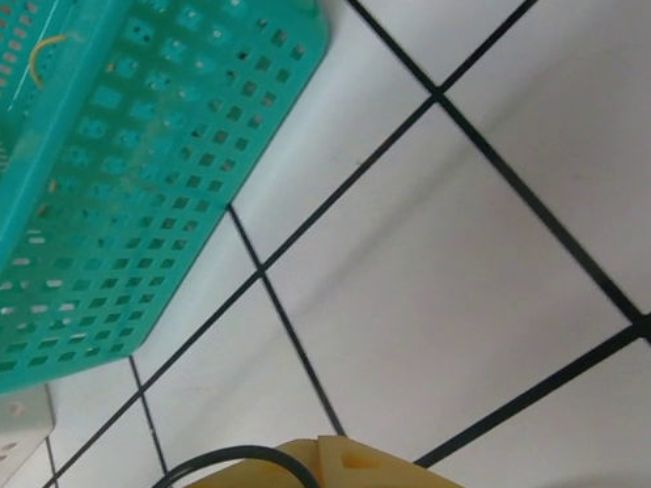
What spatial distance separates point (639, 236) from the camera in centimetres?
14.1

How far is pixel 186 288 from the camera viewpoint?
251 millimetres

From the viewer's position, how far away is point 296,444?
0.09 meters

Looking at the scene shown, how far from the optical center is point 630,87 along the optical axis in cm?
15.0

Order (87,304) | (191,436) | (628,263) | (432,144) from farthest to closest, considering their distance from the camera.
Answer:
(191,436) → (87,304) → (432,144) → (628,263)

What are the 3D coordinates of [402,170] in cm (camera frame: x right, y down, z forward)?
(2.8, -2.6, 19.0)

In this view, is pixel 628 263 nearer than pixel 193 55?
Yes

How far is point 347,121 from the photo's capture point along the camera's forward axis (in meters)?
0.21

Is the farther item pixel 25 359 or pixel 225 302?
pixel 225 302

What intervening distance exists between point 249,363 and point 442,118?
124mm

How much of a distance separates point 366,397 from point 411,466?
0.349ft

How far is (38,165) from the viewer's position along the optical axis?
0.14m

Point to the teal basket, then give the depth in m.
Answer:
[85, 217], 0.175 m

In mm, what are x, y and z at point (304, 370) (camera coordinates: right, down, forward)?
(-8, 49, 199)

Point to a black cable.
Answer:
[232,454]

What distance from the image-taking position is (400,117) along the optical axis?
0.20 meters

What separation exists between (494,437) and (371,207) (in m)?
0.09

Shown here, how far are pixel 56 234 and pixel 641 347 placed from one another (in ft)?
0.58

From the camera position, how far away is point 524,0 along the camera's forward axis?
0.572ft
